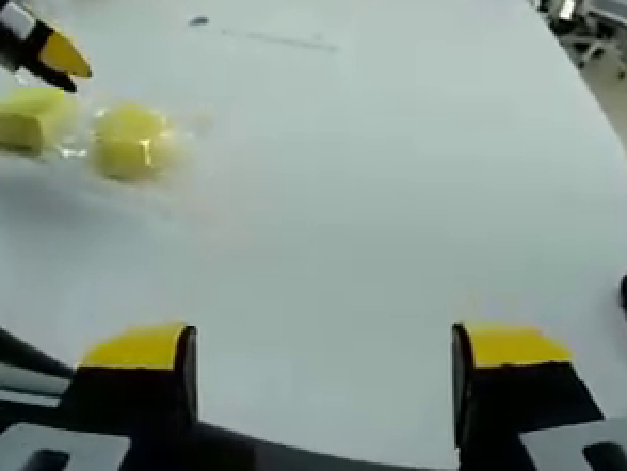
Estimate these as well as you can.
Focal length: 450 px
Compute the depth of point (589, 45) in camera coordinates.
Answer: The z-distance from the camera to point (589, 45) is 253.2 cm.
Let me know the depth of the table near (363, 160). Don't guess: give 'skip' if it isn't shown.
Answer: Along the camera's viewing axis, the table near (363, 160) is 46.0 cm out.
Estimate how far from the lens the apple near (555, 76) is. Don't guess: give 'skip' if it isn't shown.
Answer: skip
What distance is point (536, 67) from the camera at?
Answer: Looking through the camera, point (536, 67) is about 67.6 cm away.
